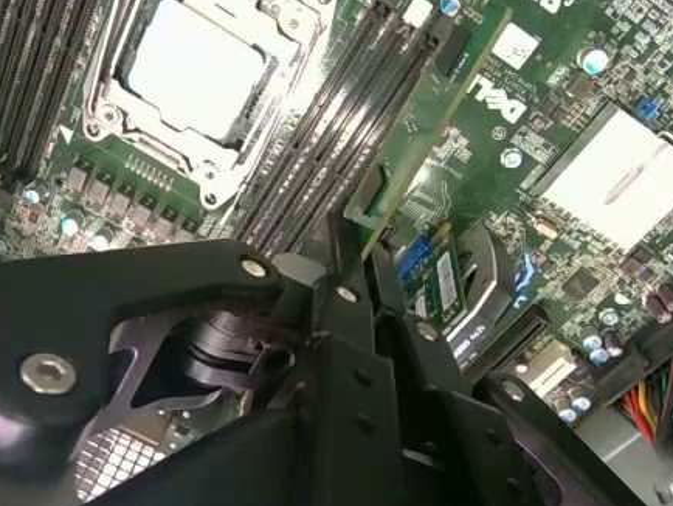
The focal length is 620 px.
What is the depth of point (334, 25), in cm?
22.1
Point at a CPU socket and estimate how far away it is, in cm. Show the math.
Position in the image: (207, 59)
Edges: (102, 28), (298, 107)
Size in pixels = √((298 − 102)² + (107 − 28)²) = 211 px
True size ≈ 7.9 cm
Depth = focal length × true size / size in pixels = 620 × 7.9 / 211 = 23.2 cm
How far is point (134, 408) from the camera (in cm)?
9.7
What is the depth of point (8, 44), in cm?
23.7
